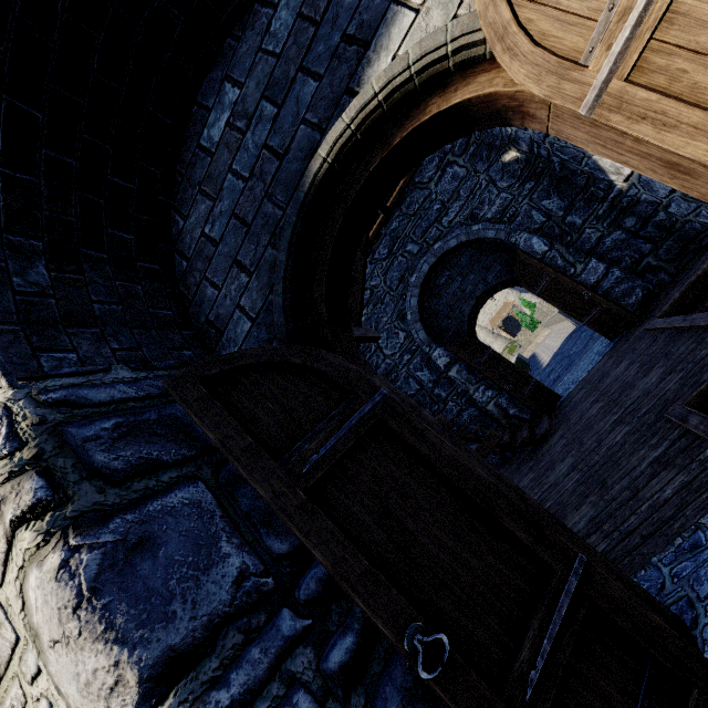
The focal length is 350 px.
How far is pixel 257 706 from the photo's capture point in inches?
40.9

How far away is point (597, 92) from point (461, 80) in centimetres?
66

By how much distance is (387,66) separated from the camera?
1.75m

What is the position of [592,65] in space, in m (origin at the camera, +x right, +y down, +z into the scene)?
(0.92, -1.11, 1.37)

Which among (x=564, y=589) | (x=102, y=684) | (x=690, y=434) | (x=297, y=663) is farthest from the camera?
(x=690, y=434)

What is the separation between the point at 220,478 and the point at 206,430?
0.23 m

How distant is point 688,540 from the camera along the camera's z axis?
212cm

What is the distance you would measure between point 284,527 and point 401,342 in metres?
7.71

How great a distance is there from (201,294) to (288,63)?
1.56 metres

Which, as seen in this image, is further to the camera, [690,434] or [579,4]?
[690,434]

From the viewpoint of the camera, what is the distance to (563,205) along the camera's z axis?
7.44 m

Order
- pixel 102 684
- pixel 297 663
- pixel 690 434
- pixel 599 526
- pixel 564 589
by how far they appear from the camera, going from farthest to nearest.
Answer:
pixel 599 526
pixel 690 434
pixel 564 589
pixel 297 663
pixel 102 684

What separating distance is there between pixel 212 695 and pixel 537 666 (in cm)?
114

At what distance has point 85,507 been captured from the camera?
49.1 inches

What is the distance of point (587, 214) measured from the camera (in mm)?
7262

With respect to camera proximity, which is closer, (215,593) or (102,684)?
(102,684)

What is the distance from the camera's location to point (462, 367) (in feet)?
27.1

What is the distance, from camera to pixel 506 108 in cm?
185

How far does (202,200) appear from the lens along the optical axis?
2.50m

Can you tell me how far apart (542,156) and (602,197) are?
4.70 feet

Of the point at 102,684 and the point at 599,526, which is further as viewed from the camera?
the point at 599,526

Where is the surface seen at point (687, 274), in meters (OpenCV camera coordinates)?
(5.67, -1.34, 6.02)

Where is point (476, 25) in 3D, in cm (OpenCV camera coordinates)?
(54, -145, 157)
